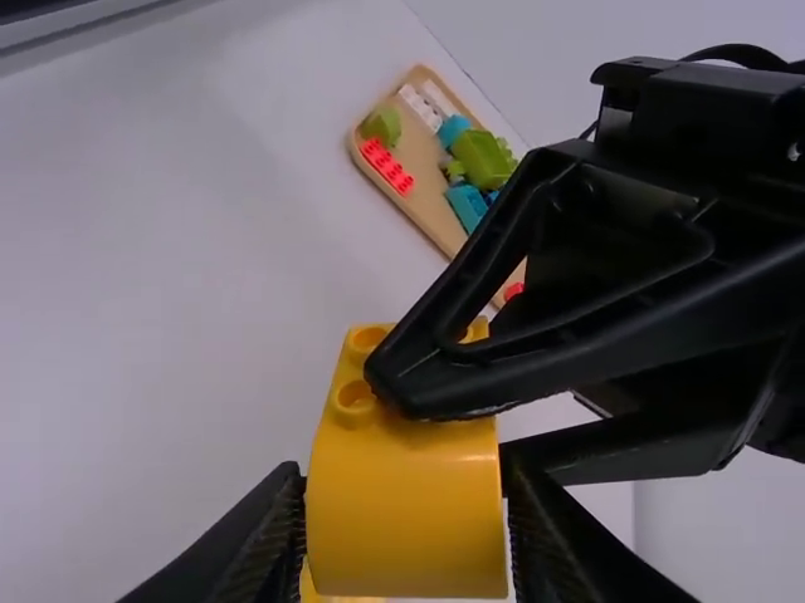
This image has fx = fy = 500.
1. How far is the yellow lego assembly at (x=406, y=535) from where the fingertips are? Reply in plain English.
Distance from the claw tips to the yellow lego assembly at (x=406, y=535) is estimated at 2 centimeters.
